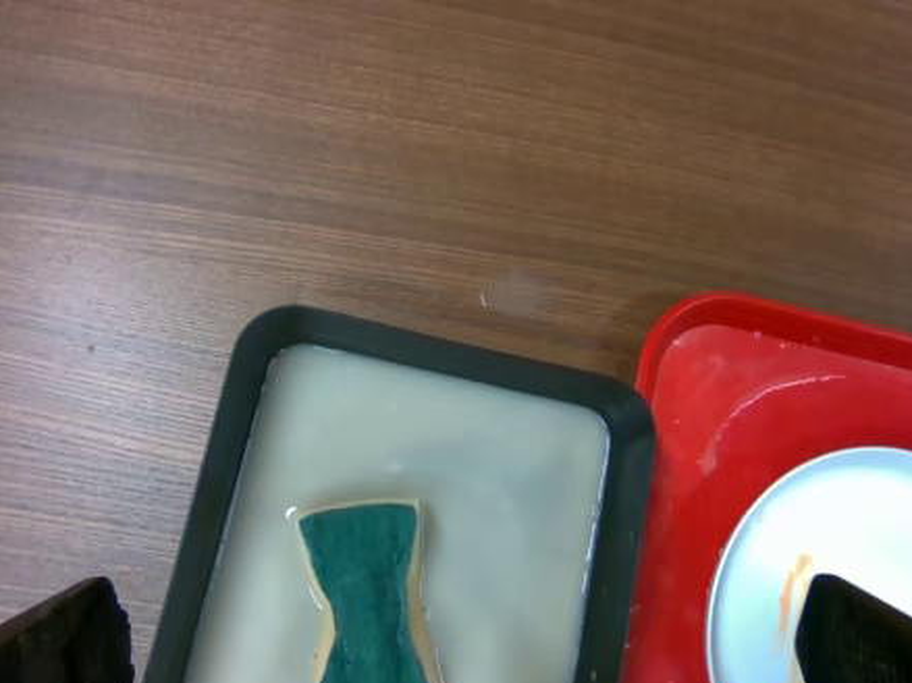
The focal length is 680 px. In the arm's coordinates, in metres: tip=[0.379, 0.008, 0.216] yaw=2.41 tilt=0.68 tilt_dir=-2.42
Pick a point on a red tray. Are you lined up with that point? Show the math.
Red tray: at (780, 385)
Where the gripper would land if it went straight down: (412, 551)
Gap right in the image ~ 0.189 m
Gap up in the image ~ 0.085 m
Image right, in the arm's axes = (cos(yaw), sin(yaw)) = (cos(2.41), sin(2.41)) = (-0.744, 0.668)
Image up, in the arm's axes = (-sin(yaw), cos(yaw)) = (-0.668, -0.744)
Move = gap right * image right + gap up * image up = 0.189 * (-0.744, 0.668) + 0.085 * (-0.668, -0.744) = (-0.197, 0.063) m
Goal = tip + move = (0.379, 0.008) + (-0.197, 0.063) = (0.182, 0.071) m
Length of the move = sqrt((-0.197)**2 + 0.063**2) = 0.207 m
Lined up (within 0.02 m)? 0.207 >= 0.02, so no
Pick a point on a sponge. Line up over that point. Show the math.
Sponge: at (377, 673)
Where the gripper would land if it went straight down: (412, 551)
Gap right in the image ~ -0.013 m
Gap up in the image ~ -0.050 m
Image right, in the arm's axes = (cos(yaw), sin(yaw)) = (cos(2.41), sin(2.41)) = (-0.744, 0.668)
Image up, in the arm's axes = (-sin(yaw), cos(yaw)) = (-0.668, -0.744)
Move = gap right * image right + gap up * image up = -0.013 * (-0.744, 0.668) + (-0.050) * (-0.668, -0.744) = (0.043, 0.029) m
Goal = tip + move = (0.379, 0.008) + (0.043, 0.029) = (0.422, 0.037) m
Length of the move = sqrt(0.043**2 + 0.029**2) = 0.052 m
Lined up before the move (within 0.02 m)? 0.052 >= 0.02, so no
